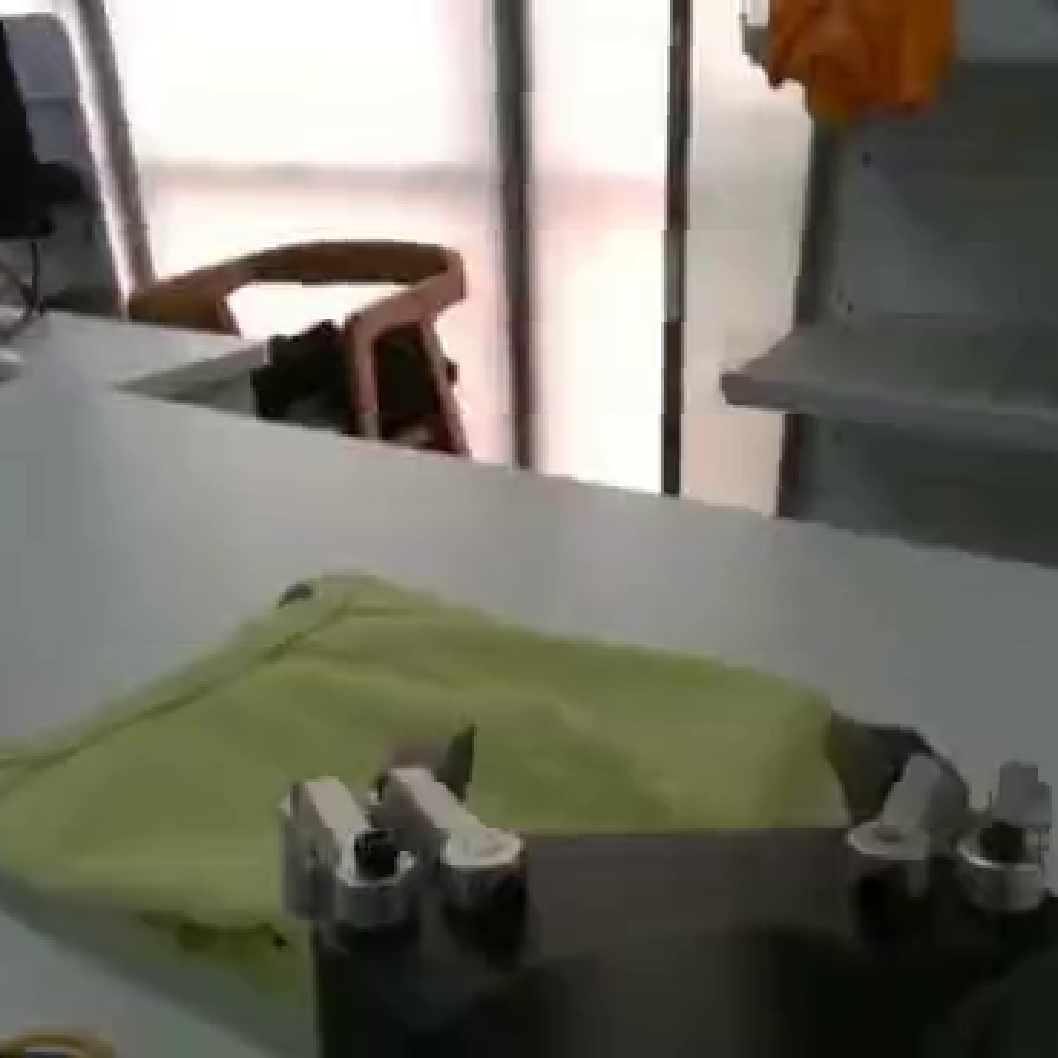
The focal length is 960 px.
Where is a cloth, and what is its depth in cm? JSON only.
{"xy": [863, 50], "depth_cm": 91.5}
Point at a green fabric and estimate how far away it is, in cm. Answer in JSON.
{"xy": [110, 815], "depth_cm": 31.9}
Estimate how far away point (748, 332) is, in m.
1.565
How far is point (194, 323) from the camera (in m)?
1.853
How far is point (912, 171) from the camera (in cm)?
129.9
